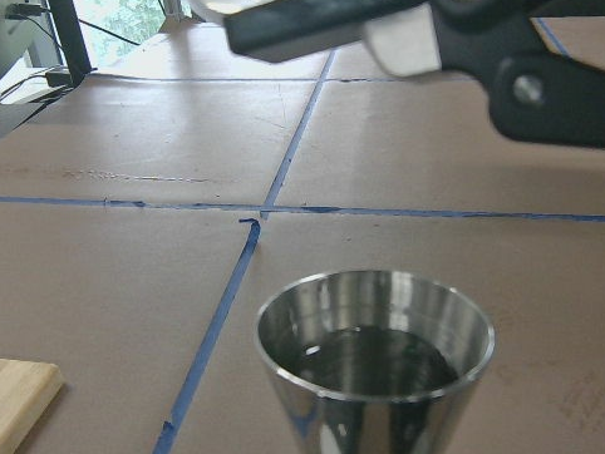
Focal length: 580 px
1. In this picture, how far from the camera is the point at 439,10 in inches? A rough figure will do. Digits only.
4
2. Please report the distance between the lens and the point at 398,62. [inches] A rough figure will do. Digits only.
4
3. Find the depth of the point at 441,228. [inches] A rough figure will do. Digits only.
21
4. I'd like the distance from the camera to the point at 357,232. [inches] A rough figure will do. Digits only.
21
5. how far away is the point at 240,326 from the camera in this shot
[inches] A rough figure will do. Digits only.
17
